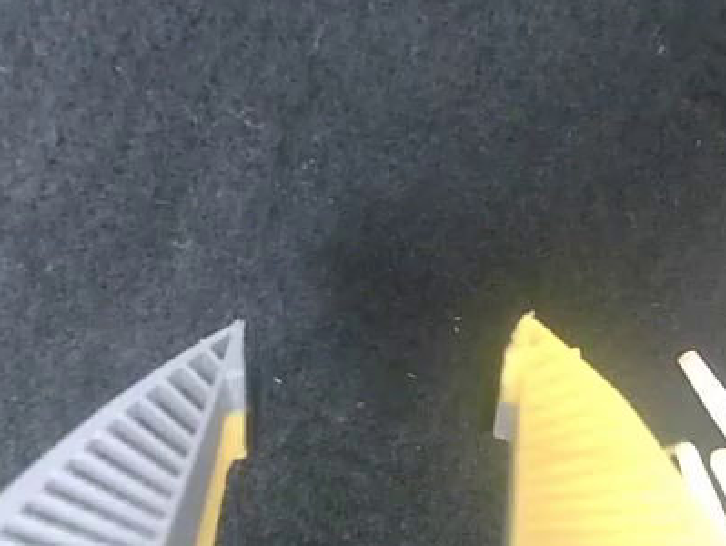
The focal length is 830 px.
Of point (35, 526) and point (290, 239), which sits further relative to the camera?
point (290, 239)

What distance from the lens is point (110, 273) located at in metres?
0.142

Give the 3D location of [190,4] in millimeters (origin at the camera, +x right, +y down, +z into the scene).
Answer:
(-27, -43, 129)

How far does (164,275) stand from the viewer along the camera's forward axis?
14.4cm

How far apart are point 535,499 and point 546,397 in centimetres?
2.1

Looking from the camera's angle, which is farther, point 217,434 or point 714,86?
point 714,86

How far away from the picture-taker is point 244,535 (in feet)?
0.537

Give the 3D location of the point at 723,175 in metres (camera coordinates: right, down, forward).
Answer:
(0.063, -0.017, 0.147)

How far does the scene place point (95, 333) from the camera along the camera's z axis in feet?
0.477

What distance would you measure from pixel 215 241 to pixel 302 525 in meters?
0.060

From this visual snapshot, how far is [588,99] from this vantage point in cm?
14.0

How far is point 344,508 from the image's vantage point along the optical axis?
16.4 centimetres

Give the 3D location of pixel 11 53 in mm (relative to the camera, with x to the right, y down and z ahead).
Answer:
(-56, -35, 129)

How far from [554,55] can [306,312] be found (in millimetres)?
61

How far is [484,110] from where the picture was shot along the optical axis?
139mm

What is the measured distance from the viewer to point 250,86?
134 mm

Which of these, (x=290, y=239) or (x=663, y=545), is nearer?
(x=663, y=545)

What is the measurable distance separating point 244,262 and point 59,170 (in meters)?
0.035

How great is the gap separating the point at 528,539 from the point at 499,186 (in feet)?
0.231

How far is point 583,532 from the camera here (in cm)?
8.8
